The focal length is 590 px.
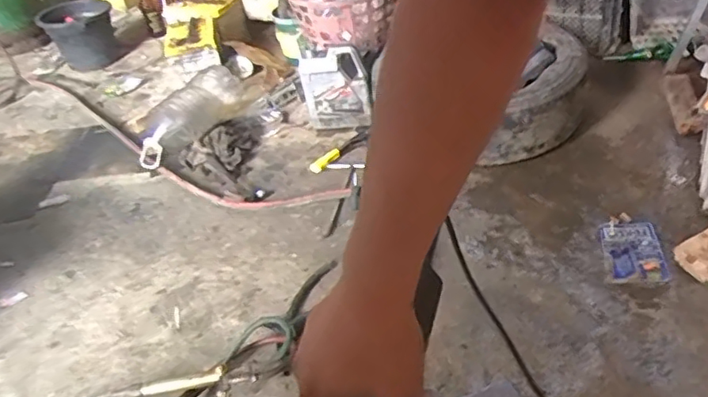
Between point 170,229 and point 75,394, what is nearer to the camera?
point 75,394

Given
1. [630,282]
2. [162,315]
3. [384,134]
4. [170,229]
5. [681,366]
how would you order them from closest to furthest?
[384,134] < [681,366] < [630,282] < [162,315] < [170,229]

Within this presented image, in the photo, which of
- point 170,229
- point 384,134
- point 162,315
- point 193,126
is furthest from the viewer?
point 193,126

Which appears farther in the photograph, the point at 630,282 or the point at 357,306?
the point at 630,282

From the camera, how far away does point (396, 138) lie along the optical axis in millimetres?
411

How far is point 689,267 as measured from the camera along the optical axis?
1.190 metres

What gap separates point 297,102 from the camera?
199.8cm

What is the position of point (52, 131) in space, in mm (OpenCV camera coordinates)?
(-943, -219, 2033)

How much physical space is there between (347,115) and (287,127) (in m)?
0.201

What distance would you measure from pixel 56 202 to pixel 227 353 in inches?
30.87

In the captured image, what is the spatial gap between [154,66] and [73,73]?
0.269 metres

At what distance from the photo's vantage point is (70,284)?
150.0cm

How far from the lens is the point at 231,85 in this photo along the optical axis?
6.711ft

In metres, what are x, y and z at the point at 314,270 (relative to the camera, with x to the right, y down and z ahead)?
(-0.087, 0.168, 1.430)

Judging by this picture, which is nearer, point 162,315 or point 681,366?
point 681,366

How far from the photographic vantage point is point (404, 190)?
1.365 ft

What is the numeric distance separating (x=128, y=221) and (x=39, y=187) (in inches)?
12.99

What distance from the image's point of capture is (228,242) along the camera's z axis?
61.25 inches

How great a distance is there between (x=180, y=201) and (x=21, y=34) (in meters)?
1.354

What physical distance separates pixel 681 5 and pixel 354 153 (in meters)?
1.304

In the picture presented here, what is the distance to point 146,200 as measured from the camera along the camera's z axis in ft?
5.633

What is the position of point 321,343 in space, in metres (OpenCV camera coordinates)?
(-0.021, 0.105, 0.442)

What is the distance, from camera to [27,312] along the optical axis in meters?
1.456
